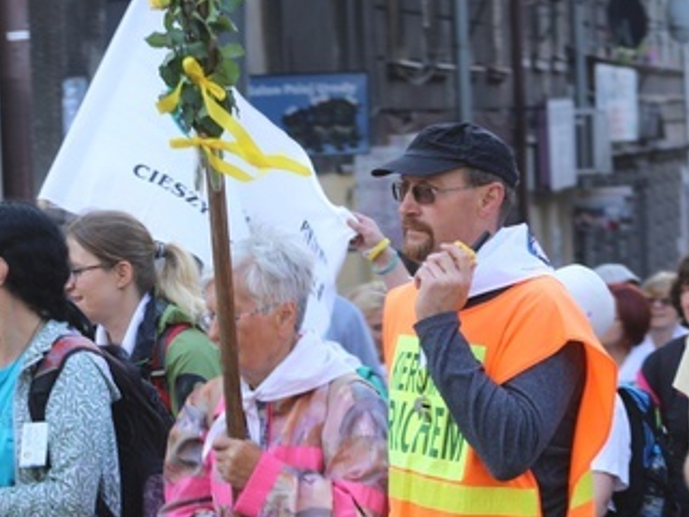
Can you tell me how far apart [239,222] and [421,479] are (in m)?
3.28

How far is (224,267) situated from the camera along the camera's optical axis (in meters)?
5.25

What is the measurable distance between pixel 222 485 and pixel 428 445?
2.13ft

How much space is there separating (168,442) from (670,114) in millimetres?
35043

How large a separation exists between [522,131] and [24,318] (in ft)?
69.7

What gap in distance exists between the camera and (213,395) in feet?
18.8

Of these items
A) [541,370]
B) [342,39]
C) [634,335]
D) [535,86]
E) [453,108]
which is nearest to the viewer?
[541,370]

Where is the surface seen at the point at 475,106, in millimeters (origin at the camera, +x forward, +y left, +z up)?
(25318, -1264, 1471)

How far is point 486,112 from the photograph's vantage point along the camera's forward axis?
84.8ft

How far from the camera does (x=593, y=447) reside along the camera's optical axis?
17.0ft

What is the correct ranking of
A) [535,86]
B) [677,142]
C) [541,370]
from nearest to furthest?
[541,370] < [535,86] < [677,142]

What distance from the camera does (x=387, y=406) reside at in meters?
5.57

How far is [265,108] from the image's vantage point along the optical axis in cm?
1525

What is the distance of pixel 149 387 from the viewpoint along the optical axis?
6015mm

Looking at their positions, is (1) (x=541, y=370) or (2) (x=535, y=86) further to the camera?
(2) (x=535, y=86)

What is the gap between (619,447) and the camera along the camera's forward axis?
19.0 ft

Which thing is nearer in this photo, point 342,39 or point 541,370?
point 541,370

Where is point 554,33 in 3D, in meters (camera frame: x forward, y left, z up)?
(30.40, -2.44, 2.62)

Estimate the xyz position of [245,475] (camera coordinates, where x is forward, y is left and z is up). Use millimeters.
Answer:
(5425, 203, -446)

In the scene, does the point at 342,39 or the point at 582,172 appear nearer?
the point at 342,39

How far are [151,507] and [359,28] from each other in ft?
48.0

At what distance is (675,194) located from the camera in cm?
4069

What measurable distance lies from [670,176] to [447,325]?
35.4 meters
